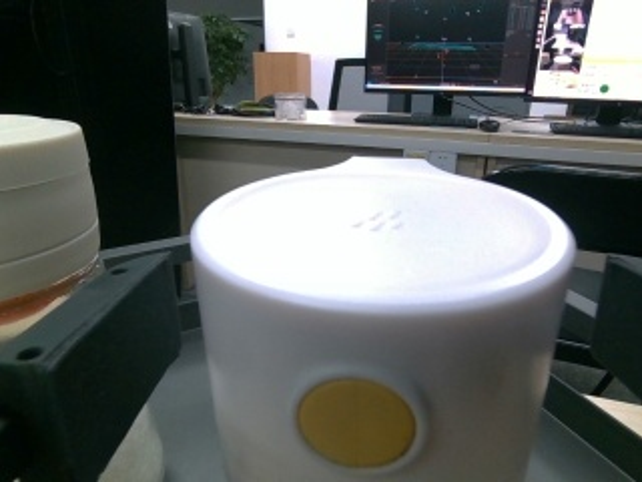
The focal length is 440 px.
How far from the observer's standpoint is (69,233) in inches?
5.36

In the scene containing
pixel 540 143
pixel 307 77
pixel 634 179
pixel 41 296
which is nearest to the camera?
pixel 41 296

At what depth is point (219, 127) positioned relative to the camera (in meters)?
1.587

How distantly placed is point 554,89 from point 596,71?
13.2 centimetres

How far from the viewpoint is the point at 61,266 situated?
0.134 meters

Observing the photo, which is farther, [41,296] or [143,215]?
[143,215]

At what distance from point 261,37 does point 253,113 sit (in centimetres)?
264.0

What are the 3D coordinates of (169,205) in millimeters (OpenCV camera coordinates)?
(-487, -113, 1437)

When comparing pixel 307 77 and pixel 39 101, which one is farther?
pixel 307 77

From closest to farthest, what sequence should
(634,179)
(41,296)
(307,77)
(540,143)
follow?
(41,296) < (634,179) < (540,143) < (307,77)

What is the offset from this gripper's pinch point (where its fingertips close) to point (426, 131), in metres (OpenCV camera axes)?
(0.327, -0.361, 1.288)

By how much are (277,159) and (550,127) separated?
3.108 feet

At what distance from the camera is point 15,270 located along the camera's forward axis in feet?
0.409

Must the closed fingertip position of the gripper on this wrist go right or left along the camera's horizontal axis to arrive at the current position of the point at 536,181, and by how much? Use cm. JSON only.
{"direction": "right", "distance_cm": 38.6}

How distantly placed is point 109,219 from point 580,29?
1.662 m

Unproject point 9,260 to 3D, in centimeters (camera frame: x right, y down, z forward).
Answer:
(-8.5, 0.5, 12.4)

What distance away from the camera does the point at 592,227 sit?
76.8 cm

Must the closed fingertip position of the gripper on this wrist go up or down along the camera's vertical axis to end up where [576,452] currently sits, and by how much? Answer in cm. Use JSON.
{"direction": "down", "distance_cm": 9.9}

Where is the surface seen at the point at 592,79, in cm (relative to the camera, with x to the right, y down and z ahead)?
(90.3, -53.7, 139.5)

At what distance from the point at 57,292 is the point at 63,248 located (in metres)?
0.013

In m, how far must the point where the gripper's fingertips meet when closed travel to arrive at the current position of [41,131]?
0.112

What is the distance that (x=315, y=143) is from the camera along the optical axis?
152.2cm

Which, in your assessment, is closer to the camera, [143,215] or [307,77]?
[143,215]

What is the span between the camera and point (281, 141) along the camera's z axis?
1556mm

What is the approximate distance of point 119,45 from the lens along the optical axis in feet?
4.305

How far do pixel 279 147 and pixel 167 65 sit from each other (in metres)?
0.439

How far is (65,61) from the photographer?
131.0 centimetres
